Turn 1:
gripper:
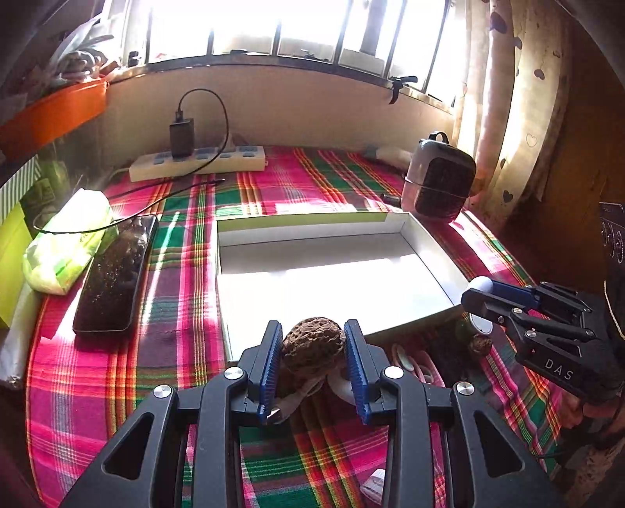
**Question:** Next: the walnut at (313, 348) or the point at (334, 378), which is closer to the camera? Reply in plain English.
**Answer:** the walnut at (313, 348)

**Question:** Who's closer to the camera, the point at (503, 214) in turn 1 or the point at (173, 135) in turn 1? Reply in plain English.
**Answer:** Pretty sure it's the point at (173, 135) in turn 1.

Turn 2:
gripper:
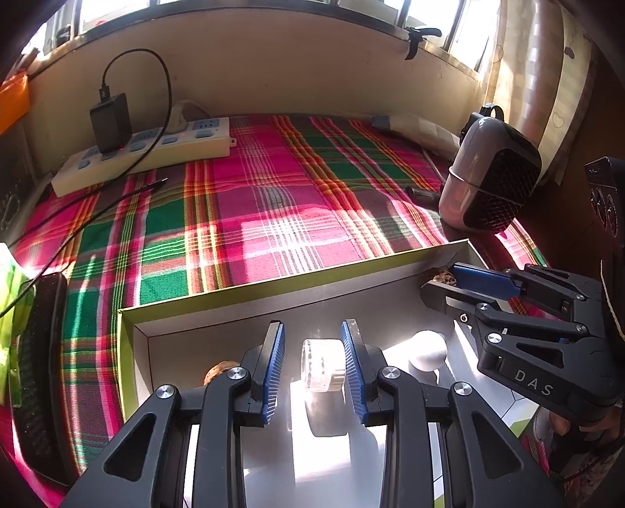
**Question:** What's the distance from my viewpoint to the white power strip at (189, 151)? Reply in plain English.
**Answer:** Depth: 8.6 inches.

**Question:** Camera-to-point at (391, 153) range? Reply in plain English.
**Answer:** Its depth is about 12.7 inches.

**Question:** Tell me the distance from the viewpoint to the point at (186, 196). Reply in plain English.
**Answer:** Somewhere near 7.5 inches.

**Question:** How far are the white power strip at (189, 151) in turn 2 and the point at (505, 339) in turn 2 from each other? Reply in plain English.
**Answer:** My estimate is 12.0 inches.

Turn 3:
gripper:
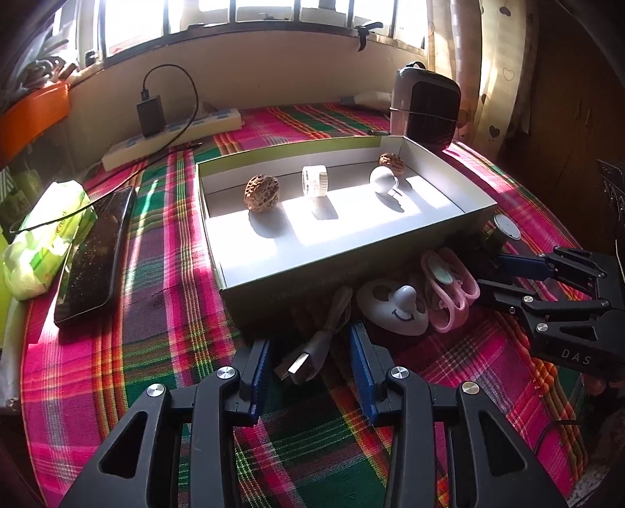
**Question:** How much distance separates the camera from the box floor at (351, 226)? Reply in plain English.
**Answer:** Looks like 7.3 inches.

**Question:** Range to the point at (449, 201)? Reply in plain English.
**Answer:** The depth is 8.9 inches.

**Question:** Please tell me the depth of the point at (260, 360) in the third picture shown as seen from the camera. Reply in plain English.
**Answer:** Roughly 3.5 inches from the viewpoint.

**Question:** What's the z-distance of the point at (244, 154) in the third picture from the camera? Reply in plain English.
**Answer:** Depth: 7.8 inches.

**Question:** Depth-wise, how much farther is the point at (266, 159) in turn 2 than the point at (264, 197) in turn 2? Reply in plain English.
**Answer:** By about 1.7 inches.

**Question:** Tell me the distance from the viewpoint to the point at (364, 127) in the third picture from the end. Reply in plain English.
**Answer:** I'd say 20.8 inches.

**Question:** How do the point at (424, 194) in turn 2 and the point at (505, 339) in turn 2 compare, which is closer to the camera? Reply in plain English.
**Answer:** Looks like the point at (505, 339) in turn 2.

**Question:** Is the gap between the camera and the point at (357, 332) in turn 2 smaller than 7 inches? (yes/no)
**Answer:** yes

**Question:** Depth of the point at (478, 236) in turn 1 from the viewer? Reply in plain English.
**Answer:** That's 15.2 inches.

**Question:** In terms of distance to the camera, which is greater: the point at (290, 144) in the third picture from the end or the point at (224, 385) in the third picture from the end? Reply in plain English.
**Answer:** The point at (290, 144) in the third picture from the end.

